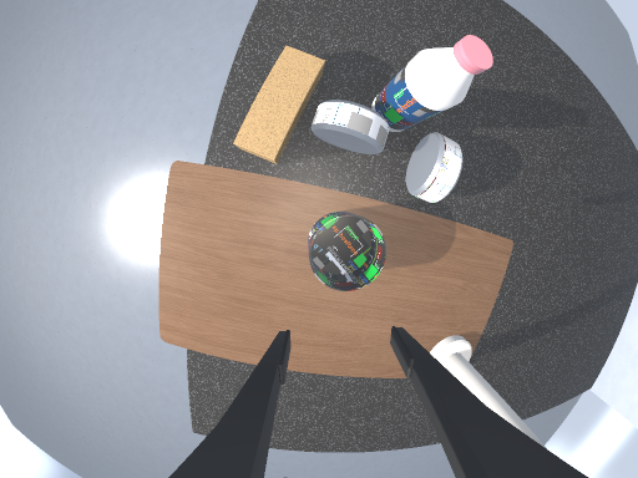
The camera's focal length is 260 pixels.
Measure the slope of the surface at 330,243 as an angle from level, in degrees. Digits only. 0
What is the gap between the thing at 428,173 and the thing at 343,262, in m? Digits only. 0.063
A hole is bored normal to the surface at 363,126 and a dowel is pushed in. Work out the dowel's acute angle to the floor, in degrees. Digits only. 82
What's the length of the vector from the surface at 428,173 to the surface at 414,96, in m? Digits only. 0.091
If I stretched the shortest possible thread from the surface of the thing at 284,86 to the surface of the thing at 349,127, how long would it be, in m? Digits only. 0.017
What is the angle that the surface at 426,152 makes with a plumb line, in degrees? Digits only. 0
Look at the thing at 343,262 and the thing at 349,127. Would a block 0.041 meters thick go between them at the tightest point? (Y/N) Y
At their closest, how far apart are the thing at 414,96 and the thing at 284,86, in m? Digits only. 0.077
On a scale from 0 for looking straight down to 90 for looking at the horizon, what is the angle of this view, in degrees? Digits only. 12
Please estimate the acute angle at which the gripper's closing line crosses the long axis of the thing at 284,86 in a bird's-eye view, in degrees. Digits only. 65
